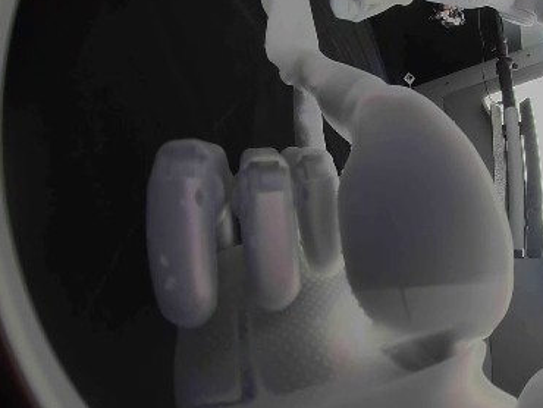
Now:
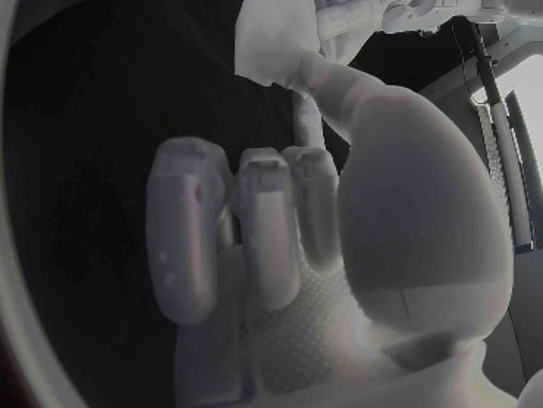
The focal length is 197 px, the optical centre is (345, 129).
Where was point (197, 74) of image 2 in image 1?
[217, 15]
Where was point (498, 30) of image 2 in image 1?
[522, 36]
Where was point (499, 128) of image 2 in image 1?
[509, 132]
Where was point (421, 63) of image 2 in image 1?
[441, 52]
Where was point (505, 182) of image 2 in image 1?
[507, 187]
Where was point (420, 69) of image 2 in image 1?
[438, 57]
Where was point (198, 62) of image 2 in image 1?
[220, 4]
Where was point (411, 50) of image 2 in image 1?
[432, 36]
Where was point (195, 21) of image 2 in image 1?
out of view
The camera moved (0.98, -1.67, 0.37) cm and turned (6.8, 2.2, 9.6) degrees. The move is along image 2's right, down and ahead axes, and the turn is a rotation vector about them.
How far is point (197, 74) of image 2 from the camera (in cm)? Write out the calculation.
Same point in image 1: (217, 15)
Lens distortion: too large to triangulate
Estimated depth ≈ 57.5 cm
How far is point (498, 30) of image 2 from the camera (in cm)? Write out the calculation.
Same point in image 1: (522, 36)
Lens distortion: too large to triangulate
Estimated depth ≈ 224.4 cm
